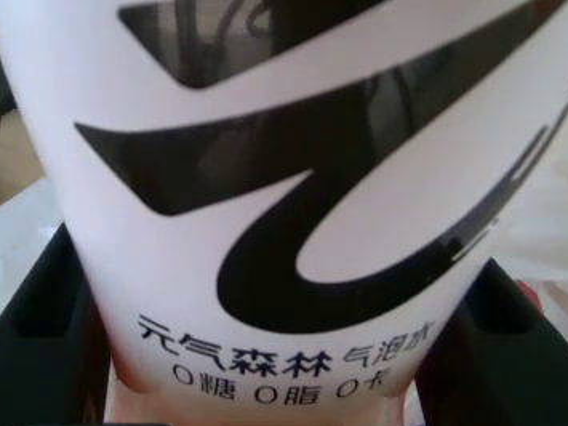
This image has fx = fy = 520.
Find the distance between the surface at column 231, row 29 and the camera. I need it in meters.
0.042 meters
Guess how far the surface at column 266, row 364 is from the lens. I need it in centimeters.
7.3 centimeters
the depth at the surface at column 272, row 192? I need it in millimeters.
53 millimeters
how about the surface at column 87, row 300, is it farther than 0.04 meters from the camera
yes
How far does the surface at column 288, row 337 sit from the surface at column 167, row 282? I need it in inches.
0.7 inches
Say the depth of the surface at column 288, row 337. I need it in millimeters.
69 millimeters
